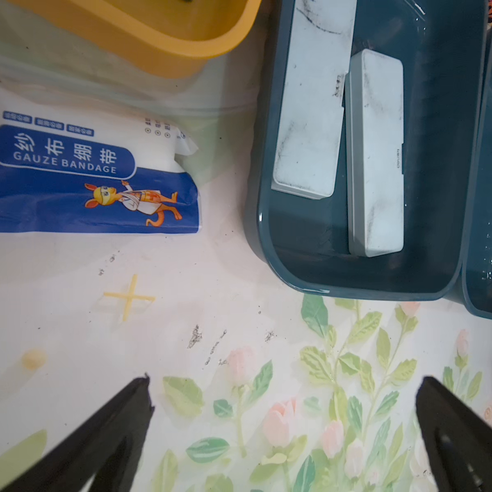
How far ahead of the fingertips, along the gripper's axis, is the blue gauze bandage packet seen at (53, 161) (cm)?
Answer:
9.0 cm.
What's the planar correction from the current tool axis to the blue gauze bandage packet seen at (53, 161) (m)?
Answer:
Left by 0.127 m, up by 0.055 m.
